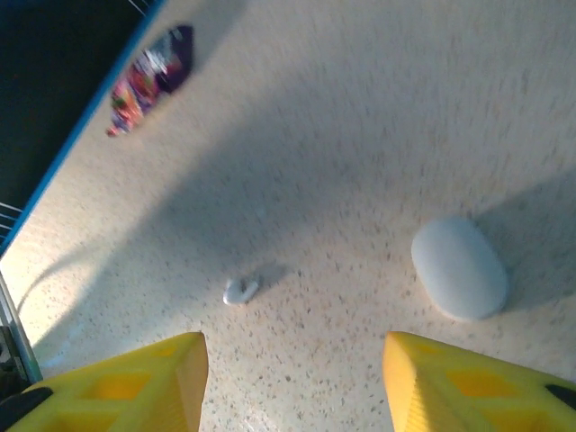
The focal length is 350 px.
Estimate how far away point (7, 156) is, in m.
0.593
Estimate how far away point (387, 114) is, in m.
0.280
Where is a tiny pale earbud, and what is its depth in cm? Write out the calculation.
Pixel: (239, 290)
Edges: (223, 292), (258, 290)
Span in pixels = sqrt((258 - 223)^2 + (292 - 290)^2) = 35 px
True span ≈ 2.8 cm
Distance from the camera = focal length * true span / span in pixels = 350 * 2.8 / 35 = 28.0 cm
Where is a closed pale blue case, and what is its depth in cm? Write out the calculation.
Pixel: (459, 267)
Edges: (430, 220), (488, 317)
Span in pixels = sqrt((488 - 430)^2 + (317 - 220)^2) = 113 px
True span ≈ 6.0 cm
Distance from the camera = focal length * true span / span in pixels = 350 * 6.0 / 113 = 18.6 cm
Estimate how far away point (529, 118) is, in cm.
22.3
